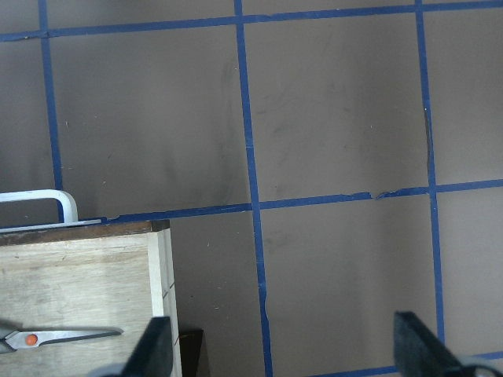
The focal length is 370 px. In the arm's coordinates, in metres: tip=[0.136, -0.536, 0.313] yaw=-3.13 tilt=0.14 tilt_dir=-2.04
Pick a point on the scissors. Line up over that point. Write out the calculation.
Scissors: pixel (14, 339)
Going straight down, the gripper lands at: (249, 239)
Offset right in the picture ≈ -0.228 m
Offset up in the picture ≈ -0.073 m
Picture right, in the arm's axes = (cos(yaw), sin(yaw)) = (cos(-3.13), sin(-3.13)) = (-1.000, -0.012)
Picture up, in the arm's axes = (-sin(yaw), cos(yaw)) = (0.012, -1.000)
Move = offset right · picture right + offset up · picture up = -0.228 · (-1.000, -0.012) + (-0.073) · (0.012, -1.000) = (0.227, 0.076) m
Goal = tip + move = (0.136, -0.536) + (0.227, 0.076) = (0.363, -0.460) m
Length of the move = √(0.227² + 0.076²) = 0.239 m
Already lined up (within 0.02 m)? 0.239 ≥ 0.02, so no
